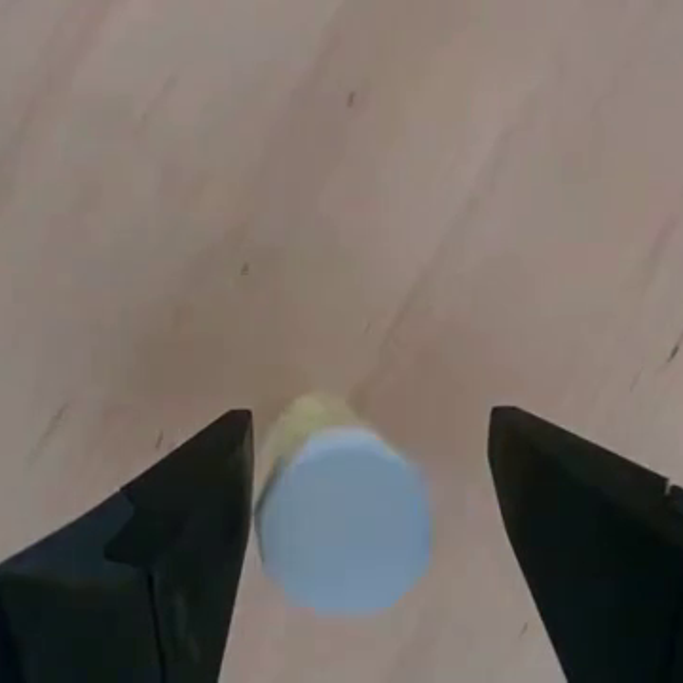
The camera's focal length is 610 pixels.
- fingertip-to-small whitish medicine bottle distance: 23 millimeters
